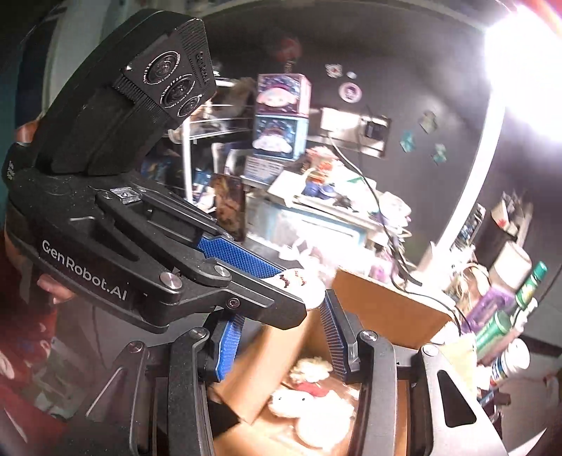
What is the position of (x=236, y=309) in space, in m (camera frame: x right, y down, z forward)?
(-0.019, 0.029, 0.087)

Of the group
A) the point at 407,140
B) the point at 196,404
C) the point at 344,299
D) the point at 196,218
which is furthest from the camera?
the point at 407,140

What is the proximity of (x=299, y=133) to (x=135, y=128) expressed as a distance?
1.213ft

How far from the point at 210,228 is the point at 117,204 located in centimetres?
6.6

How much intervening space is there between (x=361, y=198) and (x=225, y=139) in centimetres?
37.4

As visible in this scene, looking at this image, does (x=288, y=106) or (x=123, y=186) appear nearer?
(x=123, y=186)

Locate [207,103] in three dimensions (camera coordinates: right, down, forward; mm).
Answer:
(-146, -271, 351)

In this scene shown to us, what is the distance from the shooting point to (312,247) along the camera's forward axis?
380mm

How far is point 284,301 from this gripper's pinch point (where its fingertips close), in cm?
3.1

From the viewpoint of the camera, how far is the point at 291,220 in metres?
0.397

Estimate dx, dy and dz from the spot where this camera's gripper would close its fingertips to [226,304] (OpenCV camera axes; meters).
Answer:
(-0.023, -0.010, -0.047)

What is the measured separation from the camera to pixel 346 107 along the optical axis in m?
0.424

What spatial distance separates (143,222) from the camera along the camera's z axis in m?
0.073

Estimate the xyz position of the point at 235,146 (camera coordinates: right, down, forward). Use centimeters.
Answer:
(-10.9, -22.8, 49.0)

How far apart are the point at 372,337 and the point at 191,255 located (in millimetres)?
79

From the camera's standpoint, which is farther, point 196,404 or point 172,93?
point 172,93

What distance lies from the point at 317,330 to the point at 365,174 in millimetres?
385

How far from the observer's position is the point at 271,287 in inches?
3.81

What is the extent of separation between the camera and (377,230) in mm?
344

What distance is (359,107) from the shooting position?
0.408 m

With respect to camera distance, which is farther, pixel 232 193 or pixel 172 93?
pixel 232 193

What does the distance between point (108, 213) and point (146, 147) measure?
0.199 feet

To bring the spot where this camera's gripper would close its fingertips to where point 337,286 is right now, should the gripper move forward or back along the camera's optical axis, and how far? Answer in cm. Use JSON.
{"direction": "forward", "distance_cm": 8.1}

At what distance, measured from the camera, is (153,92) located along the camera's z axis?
0.069 metres

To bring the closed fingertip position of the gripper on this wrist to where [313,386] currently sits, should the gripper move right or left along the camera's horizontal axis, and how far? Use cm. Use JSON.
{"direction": "right", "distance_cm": 4.0}

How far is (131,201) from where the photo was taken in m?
0.086

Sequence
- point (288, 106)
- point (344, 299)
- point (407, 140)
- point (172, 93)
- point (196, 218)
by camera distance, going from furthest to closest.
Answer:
1. point (407, 140)
2. point (288, 106)
3. point (344, 299)
4. point (196, 218)
5. point (172, 93)
